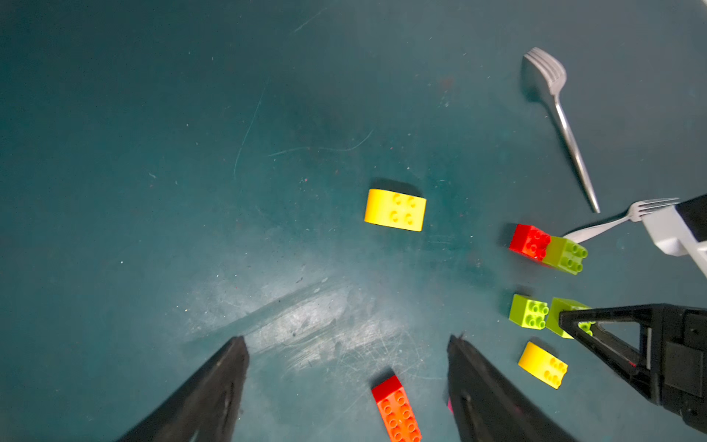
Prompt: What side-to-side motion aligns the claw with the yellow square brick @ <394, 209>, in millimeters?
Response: right 44 millimeters

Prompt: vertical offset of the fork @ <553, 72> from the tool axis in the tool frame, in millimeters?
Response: up 95 millimeters

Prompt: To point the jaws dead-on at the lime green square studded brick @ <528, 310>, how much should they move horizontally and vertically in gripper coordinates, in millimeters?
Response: right 214 millimeters and down 142 millimeters

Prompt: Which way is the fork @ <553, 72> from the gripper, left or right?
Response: right

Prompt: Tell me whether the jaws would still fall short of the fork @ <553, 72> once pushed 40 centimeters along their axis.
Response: no

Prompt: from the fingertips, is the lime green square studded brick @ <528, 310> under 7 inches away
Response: no

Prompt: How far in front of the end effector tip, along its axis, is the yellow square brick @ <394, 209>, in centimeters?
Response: roughly 15.6 centimeters

